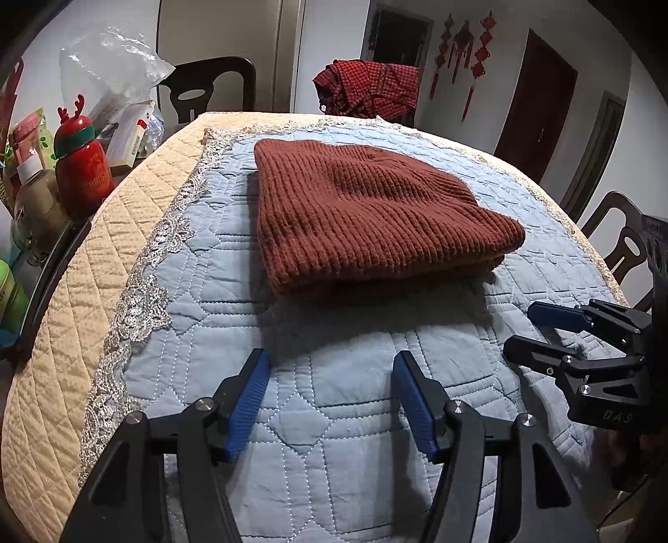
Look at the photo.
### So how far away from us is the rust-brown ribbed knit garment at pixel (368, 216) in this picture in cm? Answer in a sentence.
The estimated depth of the rust-brown ribbed knit garment at pixel (368, 216) from the camera is 13.4 centimetres.

